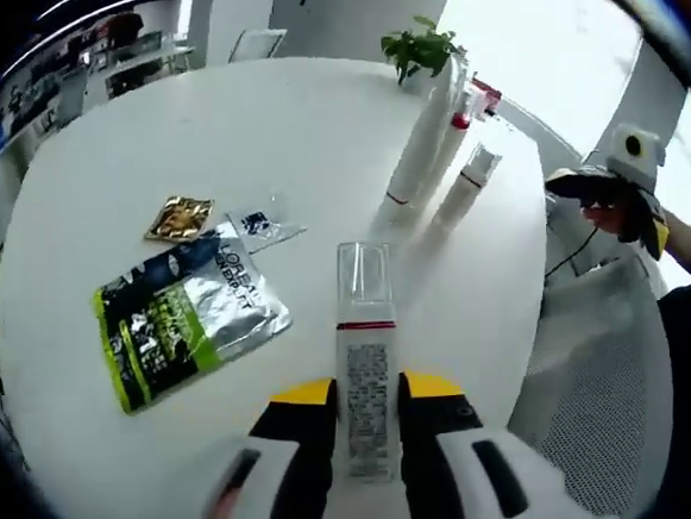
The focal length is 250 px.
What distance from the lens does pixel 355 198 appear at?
0.970 feet

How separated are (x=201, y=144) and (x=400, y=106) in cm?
55.6

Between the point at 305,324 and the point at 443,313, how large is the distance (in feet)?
0.428

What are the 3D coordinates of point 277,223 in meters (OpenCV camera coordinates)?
(-0.068, -0.036, 0.244)

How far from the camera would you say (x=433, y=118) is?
177 mm

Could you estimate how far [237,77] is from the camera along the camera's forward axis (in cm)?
55.6

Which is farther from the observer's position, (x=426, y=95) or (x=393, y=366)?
(x=426, y=95)

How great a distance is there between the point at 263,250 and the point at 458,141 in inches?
8.97

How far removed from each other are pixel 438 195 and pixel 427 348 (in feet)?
0.784

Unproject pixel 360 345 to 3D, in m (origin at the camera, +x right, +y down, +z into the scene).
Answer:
(0.007, 0.037, 0.105)

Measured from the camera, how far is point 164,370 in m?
0.134

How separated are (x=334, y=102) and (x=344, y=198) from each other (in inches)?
14.28

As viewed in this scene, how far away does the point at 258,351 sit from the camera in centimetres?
16.7

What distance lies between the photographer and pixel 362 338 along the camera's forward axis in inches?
4.15

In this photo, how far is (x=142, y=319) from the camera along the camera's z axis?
0.487 feet

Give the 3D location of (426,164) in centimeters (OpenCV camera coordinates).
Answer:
(7.8, -9.2, 22.2)

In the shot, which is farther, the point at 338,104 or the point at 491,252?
the point at 338,104

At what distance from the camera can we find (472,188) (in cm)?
22.9

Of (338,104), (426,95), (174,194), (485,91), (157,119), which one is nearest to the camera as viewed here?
(174,194)

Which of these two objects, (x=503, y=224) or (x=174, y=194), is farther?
(x=503, y=224)

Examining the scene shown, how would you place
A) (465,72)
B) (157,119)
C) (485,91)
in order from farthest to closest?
(485,91)
(157,119)
(465,72)

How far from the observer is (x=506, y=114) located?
1.665 metres

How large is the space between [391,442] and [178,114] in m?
0.582
